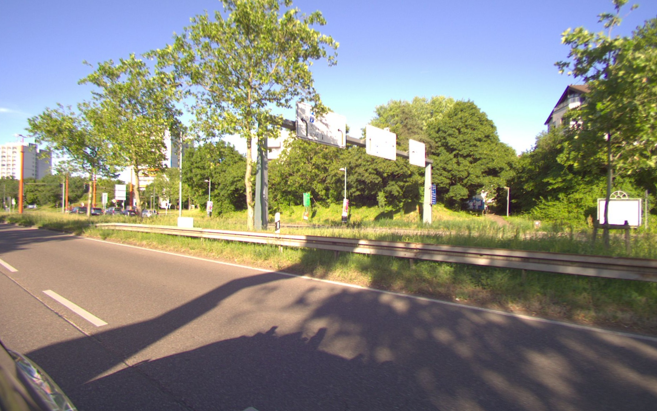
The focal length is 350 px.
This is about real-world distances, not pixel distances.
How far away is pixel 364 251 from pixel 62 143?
32.3m

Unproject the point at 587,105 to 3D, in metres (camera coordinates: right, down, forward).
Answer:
(5.73, -2.14, 7.92)

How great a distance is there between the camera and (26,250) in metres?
12.3

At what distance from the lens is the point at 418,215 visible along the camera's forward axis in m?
39.0

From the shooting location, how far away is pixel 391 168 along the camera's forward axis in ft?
120

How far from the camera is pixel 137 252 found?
1156cm

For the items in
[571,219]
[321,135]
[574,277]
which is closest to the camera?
[574,277]

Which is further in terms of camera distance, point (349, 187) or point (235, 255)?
point (349, 187)

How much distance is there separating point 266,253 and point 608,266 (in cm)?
699

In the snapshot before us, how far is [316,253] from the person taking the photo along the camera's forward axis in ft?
29.8

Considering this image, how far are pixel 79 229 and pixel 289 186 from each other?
34371 millimetres

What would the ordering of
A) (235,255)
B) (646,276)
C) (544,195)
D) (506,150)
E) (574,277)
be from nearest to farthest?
1. (646,276)
2. (574,277)
3. (235,255)
4. (544,195)
5. (506,150)

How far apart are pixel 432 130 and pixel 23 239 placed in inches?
1505

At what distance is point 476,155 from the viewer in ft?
125

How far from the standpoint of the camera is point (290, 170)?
47954 mm

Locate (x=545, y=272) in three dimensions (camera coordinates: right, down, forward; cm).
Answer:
(348, 105, 575)

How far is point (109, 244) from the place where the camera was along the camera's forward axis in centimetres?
1393

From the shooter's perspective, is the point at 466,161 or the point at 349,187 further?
the point at 349,187

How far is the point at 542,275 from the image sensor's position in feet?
19.4

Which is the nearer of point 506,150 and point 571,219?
point 571,219

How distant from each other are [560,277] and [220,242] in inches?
345

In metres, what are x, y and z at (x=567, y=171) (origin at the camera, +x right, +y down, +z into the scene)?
(21.21, -2.90, 31.83)

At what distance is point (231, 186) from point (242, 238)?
148 feet
